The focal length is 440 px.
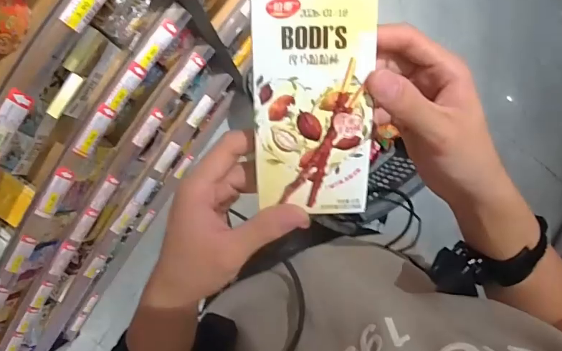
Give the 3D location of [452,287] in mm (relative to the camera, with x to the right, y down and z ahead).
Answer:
(146, 100, 353)

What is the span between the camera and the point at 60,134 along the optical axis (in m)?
0.718

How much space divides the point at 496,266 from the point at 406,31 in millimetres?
214

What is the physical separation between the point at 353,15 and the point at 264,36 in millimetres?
51

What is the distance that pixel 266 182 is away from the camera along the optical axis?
11.19 inches

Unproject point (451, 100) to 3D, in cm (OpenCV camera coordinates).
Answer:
(11.2, -4.7, 27.2)

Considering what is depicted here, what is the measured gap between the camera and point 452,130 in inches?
10.17

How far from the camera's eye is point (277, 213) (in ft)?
0.925

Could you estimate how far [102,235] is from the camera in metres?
1.214

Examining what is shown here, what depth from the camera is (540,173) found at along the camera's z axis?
1530mm

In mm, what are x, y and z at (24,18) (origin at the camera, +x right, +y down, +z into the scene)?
(-318, -184, 450)

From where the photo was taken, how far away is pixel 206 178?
0.293 meters

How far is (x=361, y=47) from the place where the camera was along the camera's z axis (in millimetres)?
240

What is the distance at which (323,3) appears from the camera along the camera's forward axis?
0.229 m
